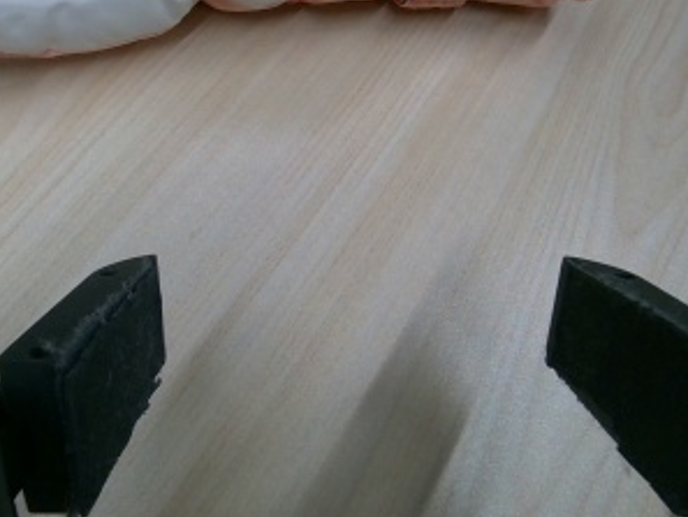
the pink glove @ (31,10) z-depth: 0.111 m.
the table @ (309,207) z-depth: 0.135 m.
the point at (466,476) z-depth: 0.115 m.
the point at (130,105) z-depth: 0.138 m.
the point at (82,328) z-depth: 0.063 m.
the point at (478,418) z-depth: 0.120 m.
